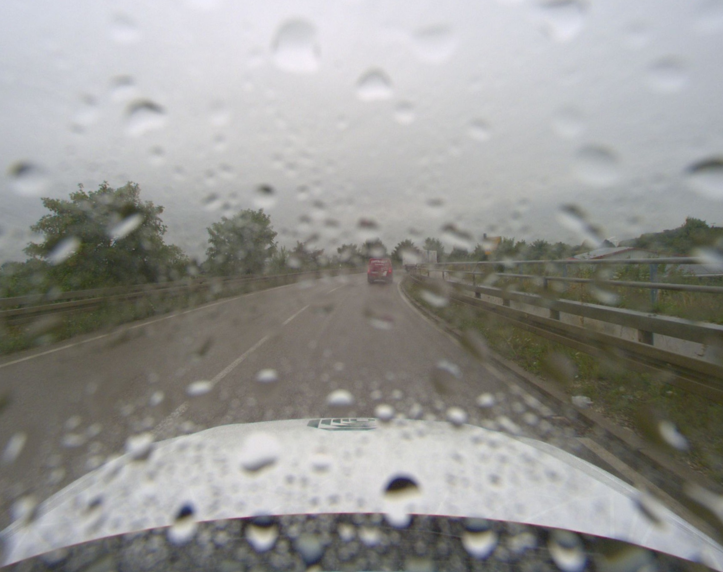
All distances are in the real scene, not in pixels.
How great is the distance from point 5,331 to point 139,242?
969cm

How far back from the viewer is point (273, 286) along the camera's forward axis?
2588cm

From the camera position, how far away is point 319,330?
31.0 ft

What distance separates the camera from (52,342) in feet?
26.0

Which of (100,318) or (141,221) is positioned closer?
(100,318)

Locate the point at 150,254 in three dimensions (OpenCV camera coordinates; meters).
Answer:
(-9.18, -1.35, 17.29)

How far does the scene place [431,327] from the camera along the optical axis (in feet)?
32.9

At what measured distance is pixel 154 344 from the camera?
25.0 ft

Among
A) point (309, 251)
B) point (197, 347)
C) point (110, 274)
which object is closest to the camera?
point (197, 347)

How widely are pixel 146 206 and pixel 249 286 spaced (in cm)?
668

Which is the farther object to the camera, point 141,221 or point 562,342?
point 141,221

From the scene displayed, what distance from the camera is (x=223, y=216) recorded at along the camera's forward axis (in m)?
32.8

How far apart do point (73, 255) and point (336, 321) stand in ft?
39.0

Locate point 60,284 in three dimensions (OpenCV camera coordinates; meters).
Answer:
(-11.62, -0.05, 15.22)

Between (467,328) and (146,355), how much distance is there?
5.97m

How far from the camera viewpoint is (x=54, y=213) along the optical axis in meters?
16.0

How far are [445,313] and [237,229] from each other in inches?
964

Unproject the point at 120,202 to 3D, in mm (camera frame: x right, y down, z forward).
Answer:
(-10351, -3521, 16921)

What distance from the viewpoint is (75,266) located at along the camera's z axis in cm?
1523

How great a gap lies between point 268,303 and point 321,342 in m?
8.55

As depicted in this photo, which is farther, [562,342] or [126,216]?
[126,216]

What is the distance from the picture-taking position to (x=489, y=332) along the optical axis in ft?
26.0

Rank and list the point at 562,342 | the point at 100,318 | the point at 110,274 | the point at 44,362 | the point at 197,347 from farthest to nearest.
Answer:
the point at 110,274, the point at 100,318, the point at 197,347, the point at 44,362, the point at 562,342
